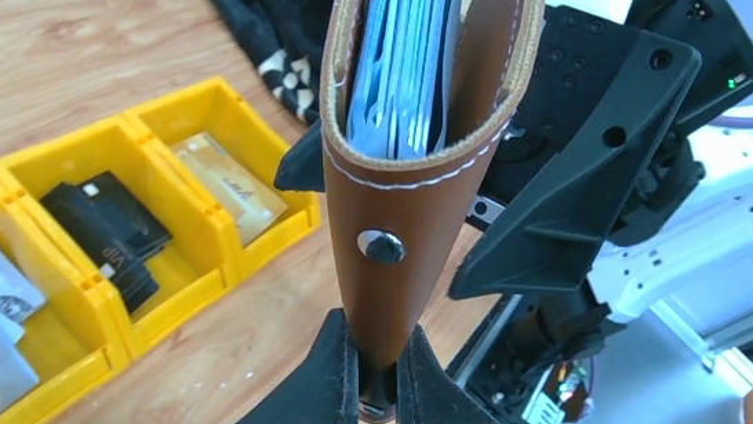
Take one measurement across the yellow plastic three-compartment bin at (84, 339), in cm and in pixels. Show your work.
True size ≈ 18.9 cm
Edges: (28, 148), (115, 375)
Size in pixels = √((115 − 28)² + (375 − 148)²) = 243 px
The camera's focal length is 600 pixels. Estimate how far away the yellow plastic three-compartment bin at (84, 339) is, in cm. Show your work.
Distance = focal length × true size ÷ size in pixels = 600 × 18.9 ÷ 243 = 46.7 cm
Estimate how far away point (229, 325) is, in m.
0.553
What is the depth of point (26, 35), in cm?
61.1
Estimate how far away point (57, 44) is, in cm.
62.3
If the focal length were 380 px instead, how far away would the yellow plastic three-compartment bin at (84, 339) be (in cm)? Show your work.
Distance = focal length × true size ÷ size in pixels = 380 × 18.9 ÷ 243 = 29.6 cm
